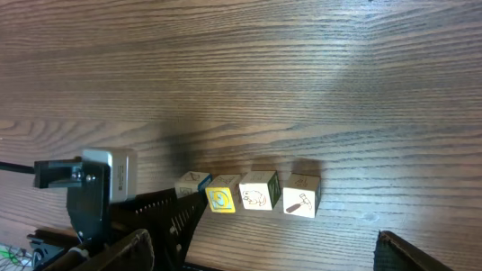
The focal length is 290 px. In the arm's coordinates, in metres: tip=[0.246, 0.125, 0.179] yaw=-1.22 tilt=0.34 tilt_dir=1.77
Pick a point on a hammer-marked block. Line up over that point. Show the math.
Hammer-marked block: at (301, 190)
Spot straight below the gripper: (332, 104)
Error right in the picture ≈ -0.018 m
Error up in the picture ≈ -0.074 m
Picture right, in the arm's axes = (cos(yaw), sin(yaw)) = (cos(-1.22), sin(-1.22)) = (0.344, -0.939)
Picture up, in the arm's axes = (-sin(yaw), cos(yaw)) = (0.939, 0.344)
Move = error right × picture right + error up × picture up = -0.018 × (0.344, -0.939) + (-0.074) × (0.939, 0.344) = (-0.076, -0.009) m
New position = tip + move = (0.246, 0.125) + (-0.076, -0.009) = (0.170, 0.116) m
Length of the move = √((-0.076)² + (-0.009)²) = 0.077 m
Already lined up (within 0.02 m)? 0.077 ≥ 0.02, so no
